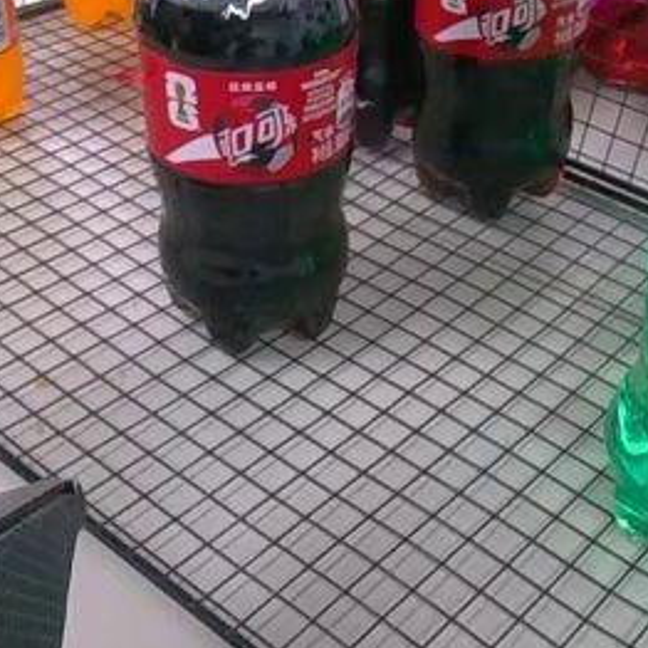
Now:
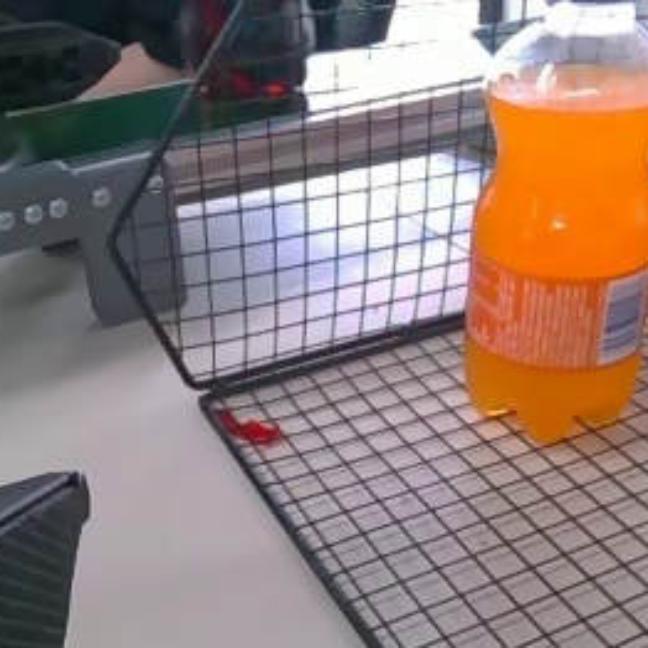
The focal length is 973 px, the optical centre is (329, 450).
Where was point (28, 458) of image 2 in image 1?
out of view
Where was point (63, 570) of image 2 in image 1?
on the gripper
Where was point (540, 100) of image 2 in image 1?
out of view
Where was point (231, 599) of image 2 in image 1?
out of view
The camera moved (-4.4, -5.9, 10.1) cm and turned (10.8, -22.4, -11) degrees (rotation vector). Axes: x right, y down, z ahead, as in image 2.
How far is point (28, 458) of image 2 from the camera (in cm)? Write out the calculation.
Same point in image 1: out of view, so can't triangulate
Depth ≈ 35.9 cm
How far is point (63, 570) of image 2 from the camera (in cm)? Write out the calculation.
Same point in image 1: it moves with the camera, so can't triangulate
Depth ≈ 9.4 cm
